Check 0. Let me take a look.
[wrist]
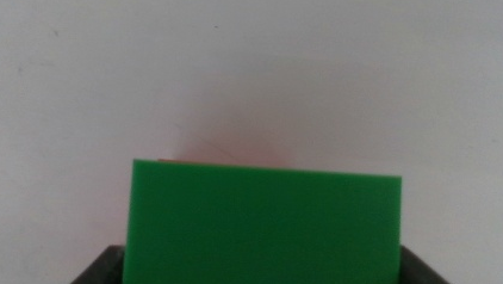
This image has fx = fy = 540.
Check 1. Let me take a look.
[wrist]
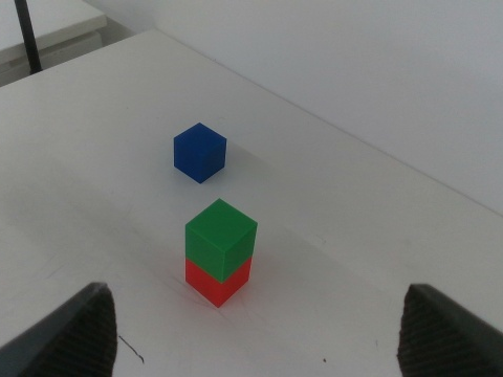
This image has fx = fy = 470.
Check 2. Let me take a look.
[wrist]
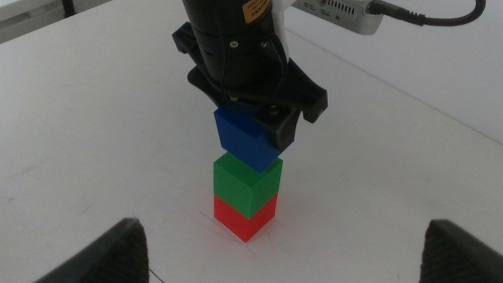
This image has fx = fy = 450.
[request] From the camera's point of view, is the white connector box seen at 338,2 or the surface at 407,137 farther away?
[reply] surface at 407,137
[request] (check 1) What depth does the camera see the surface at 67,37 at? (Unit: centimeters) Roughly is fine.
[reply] 91
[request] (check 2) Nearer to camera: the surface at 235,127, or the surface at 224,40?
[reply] surface at 224,40
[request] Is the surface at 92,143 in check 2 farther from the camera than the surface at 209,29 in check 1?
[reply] nope
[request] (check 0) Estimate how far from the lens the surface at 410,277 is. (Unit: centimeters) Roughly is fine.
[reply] 10
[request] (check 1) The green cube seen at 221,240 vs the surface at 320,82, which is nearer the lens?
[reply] green cube seen at 221,240
